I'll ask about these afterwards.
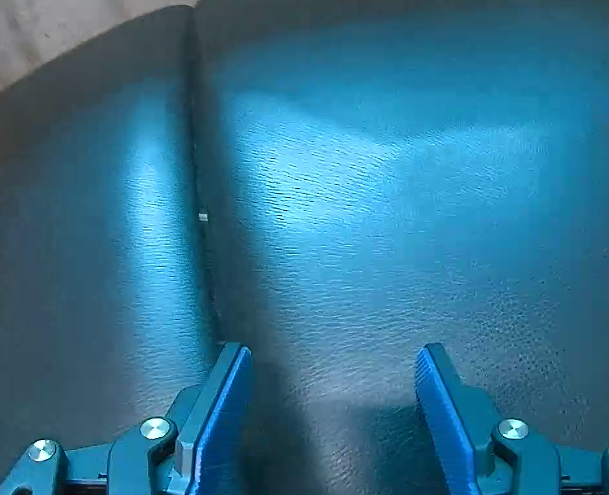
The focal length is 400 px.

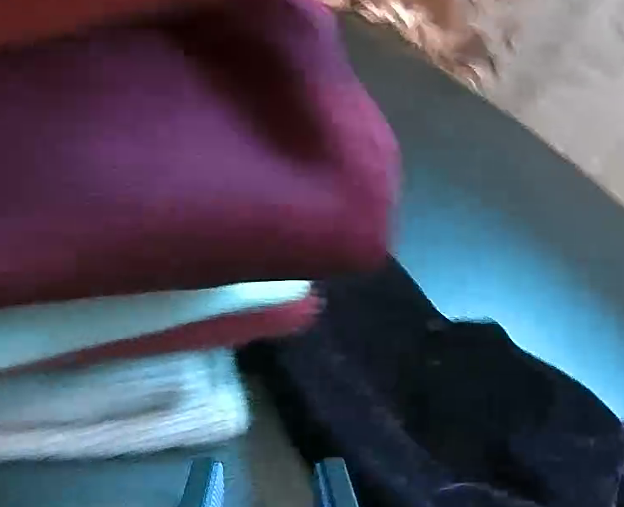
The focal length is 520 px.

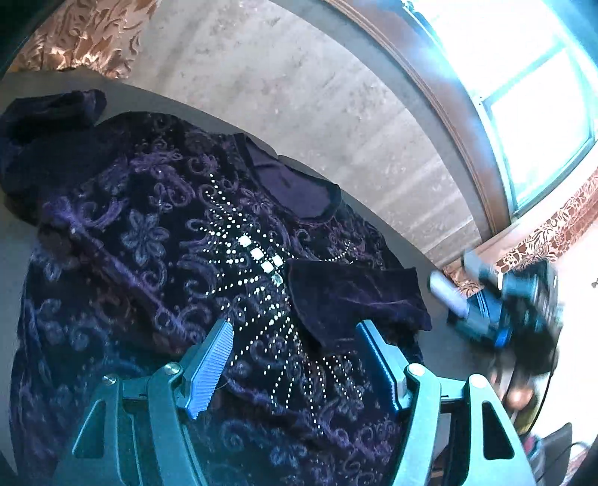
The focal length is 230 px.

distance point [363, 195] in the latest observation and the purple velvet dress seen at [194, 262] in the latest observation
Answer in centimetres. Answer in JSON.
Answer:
{"answer_cm": 56.6}
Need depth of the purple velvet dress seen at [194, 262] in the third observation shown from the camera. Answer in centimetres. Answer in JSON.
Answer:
{"answer_cm": 15.8}
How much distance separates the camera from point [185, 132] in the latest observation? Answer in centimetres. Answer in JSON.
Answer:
{"answer_cm": 20.4}
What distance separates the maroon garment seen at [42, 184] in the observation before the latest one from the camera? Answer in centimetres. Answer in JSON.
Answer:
{"answer_cm": 8.3}
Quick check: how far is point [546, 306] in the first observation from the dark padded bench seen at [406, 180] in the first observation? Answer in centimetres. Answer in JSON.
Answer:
{"answer_cm": 7.5}
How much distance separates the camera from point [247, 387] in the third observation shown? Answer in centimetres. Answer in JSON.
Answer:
{"answer_cm": 13.5}
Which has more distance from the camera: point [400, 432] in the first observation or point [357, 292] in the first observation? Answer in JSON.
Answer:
{"answer": "point [357, 292] in the first observation"}
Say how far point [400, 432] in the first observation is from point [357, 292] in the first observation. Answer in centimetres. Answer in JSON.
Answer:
{"answer_cm": 5.1}
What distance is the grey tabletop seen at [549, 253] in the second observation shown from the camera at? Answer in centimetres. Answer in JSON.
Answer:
{"answer_cm": 29.4}
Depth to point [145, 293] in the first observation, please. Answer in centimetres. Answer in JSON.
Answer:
{"answer_cm": 14.9}
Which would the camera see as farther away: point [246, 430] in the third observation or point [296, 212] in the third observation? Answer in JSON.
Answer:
{"answer": "point [296, 212] in the third observation"}
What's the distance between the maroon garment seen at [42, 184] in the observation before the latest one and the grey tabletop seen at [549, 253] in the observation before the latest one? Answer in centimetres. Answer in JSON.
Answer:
{"answer_cm": 28.6}
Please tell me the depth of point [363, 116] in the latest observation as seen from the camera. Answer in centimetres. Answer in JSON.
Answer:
{"answer_cm": 43.9}
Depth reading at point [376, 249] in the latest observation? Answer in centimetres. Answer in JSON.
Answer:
{"answer_cm": 36.6}
